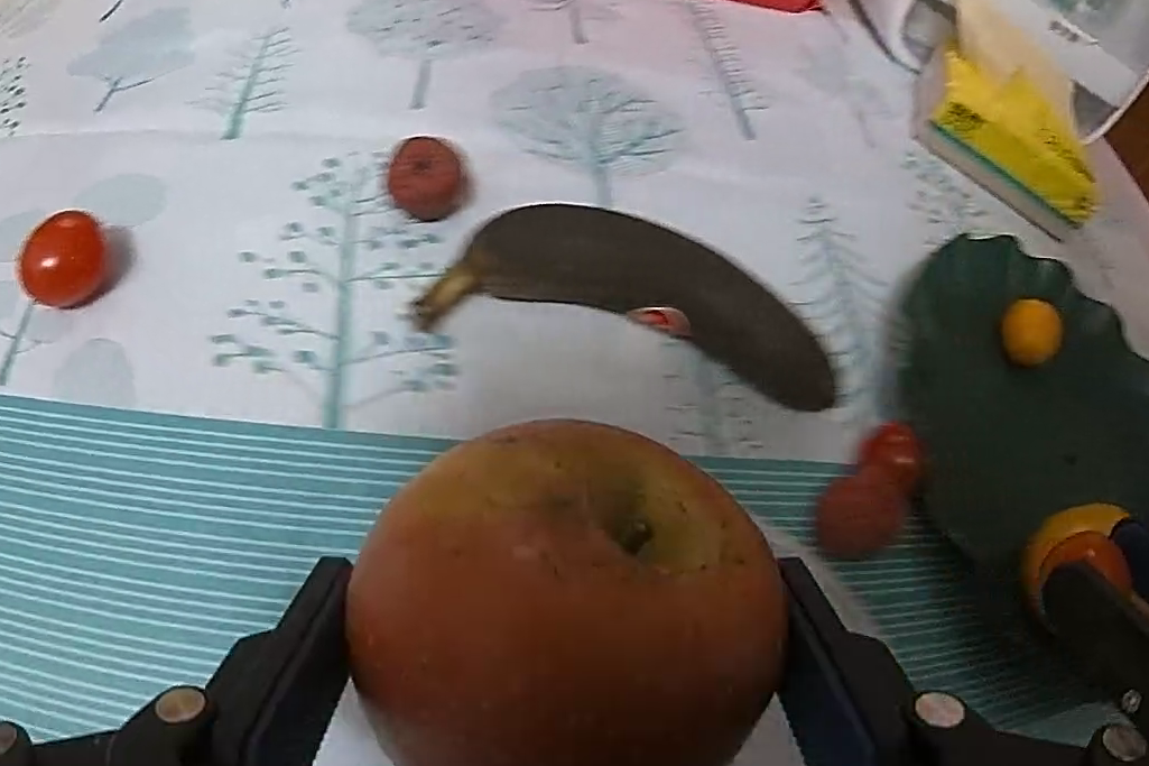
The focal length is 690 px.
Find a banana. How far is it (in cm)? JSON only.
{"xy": [620, 262], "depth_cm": 23.0}
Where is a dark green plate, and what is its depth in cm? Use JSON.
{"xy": [1018, 445], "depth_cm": 25.8}
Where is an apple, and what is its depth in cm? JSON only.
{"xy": [570, 607], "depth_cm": 8.1}
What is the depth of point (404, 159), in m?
0.237
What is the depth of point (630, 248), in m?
0.231
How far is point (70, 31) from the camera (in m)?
0.282
